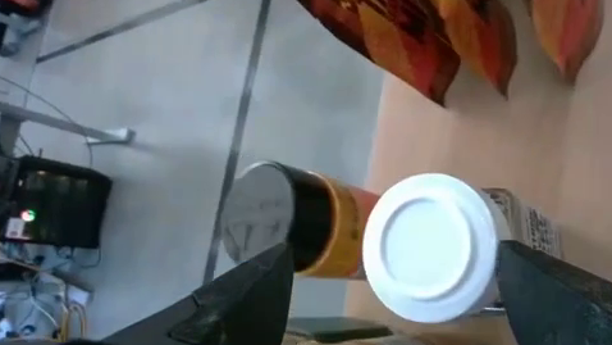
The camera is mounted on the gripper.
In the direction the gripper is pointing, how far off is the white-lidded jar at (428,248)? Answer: 0.010 metres
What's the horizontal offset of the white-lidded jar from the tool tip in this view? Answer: Right 0.010 metres
